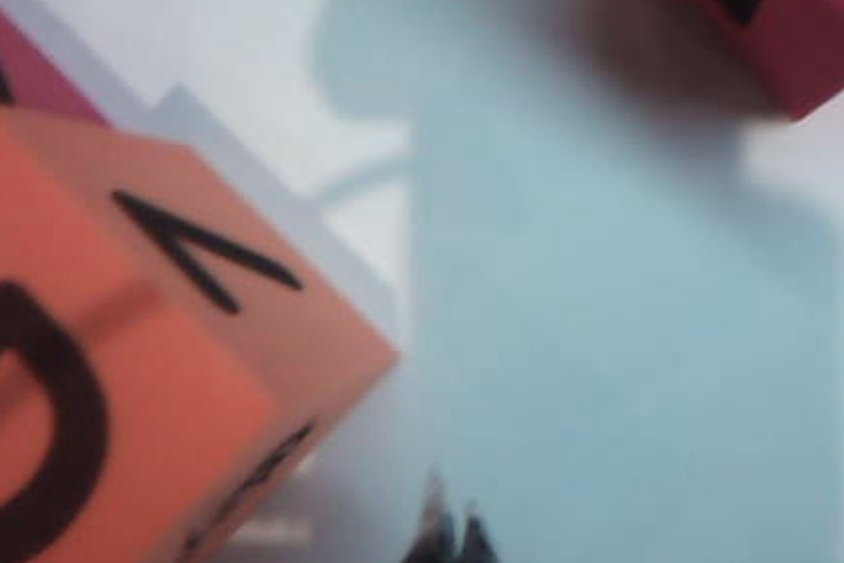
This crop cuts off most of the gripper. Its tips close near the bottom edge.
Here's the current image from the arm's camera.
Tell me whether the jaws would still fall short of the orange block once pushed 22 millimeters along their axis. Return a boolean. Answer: false
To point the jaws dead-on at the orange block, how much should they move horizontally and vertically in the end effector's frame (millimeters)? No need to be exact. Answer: 36 millimeters left / 15 millimeters up
